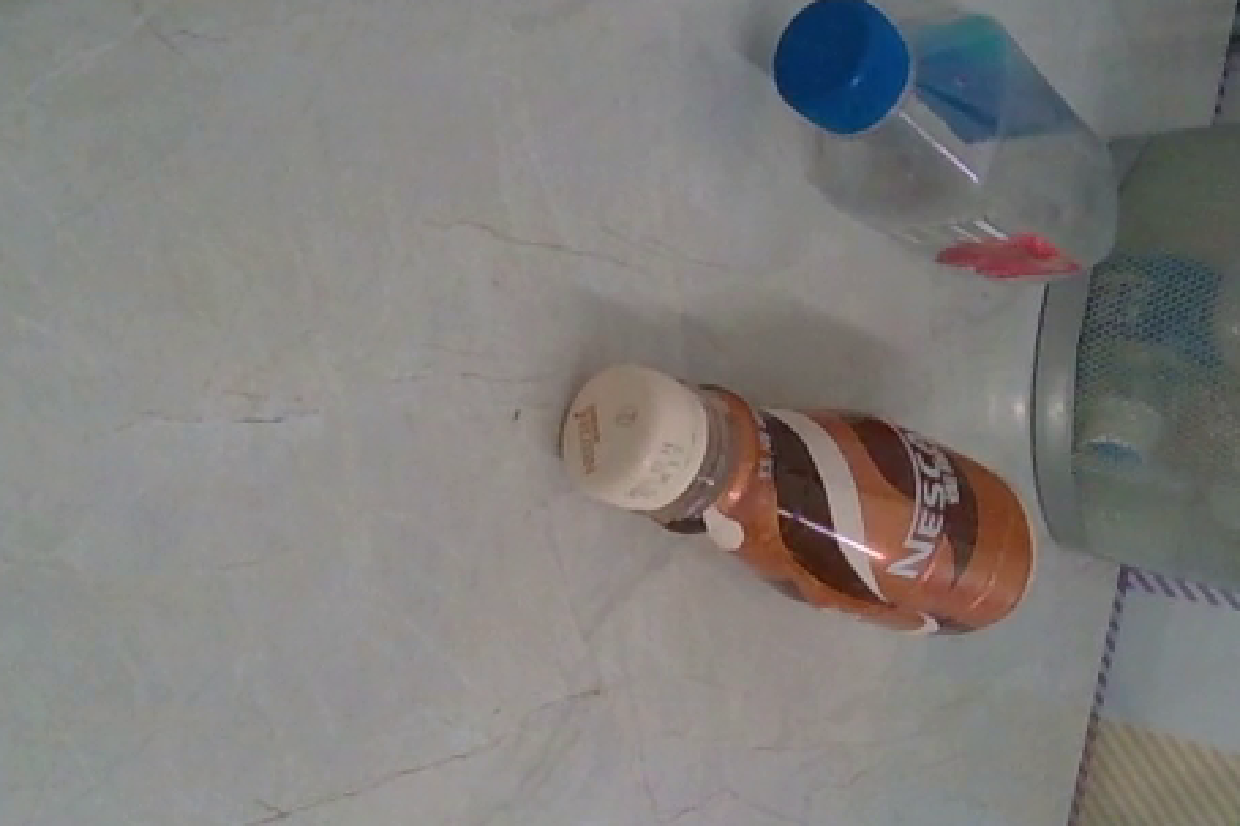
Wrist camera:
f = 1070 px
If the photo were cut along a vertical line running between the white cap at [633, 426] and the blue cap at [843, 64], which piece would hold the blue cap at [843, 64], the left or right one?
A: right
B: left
A: right
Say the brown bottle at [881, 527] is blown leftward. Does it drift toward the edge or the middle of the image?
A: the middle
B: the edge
A: the middle
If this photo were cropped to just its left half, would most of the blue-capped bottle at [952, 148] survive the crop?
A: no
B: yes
A: no
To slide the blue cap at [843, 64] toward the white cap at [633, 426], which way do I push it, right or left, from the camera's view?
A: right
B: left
B: left
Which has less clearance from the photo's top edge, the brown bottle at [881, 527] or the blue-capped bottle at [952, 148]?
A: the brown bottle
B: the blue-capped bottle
B: the blue-capped bottle
